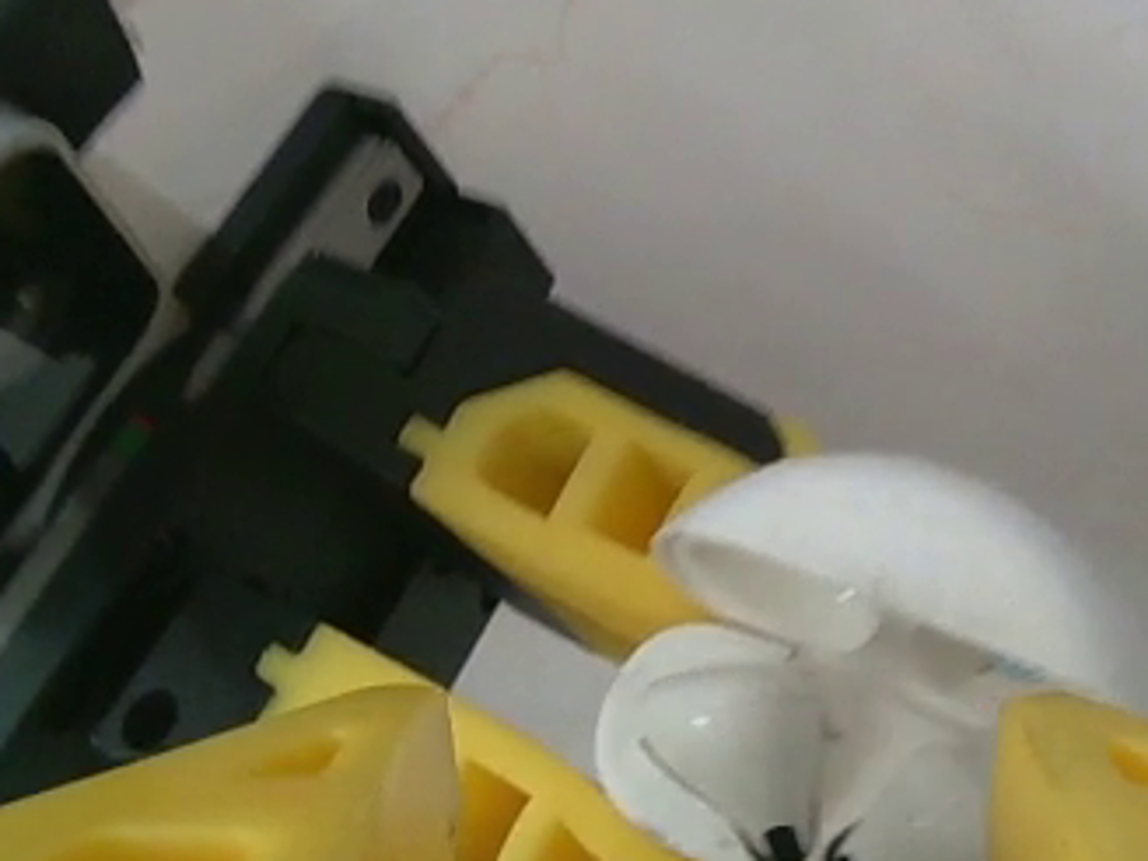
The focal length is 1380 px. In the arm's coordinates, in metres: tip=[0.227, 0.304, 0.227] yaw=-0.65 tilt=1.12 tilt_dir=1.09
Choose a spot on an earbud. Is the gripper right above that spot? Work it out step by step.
Earbud: at (736, 733)
Spot straight below the gripper: (835, 851)
Gap right in the image: about -0.008 m
Gap up in the image: about 0.010 m
Image right, in the arm's axes = (cos(yaw), sin(yaw)) = (cos(-0.65), sin(-0.65)) = (0.796, -0.605)
Image up, in the arm's axes = (-sin(yaw), cos(yaw)) = (0.605, 0.796)
Move = gap right * image right + gap up * image up = -0.008 * (0.796, -0.605) + 0.010 * (0.605, 0.796) = (0.000, 0.013) m
New position = tip + move = (0.227, 0.304) + (0.000, 0.013) = (0.227, 0.317) m
Length of the move = sqrt(0.000^2 + 0.013^2) = 0.013 m
Lined up (within 0.02 m)? 0.013 < 0.02, so yes
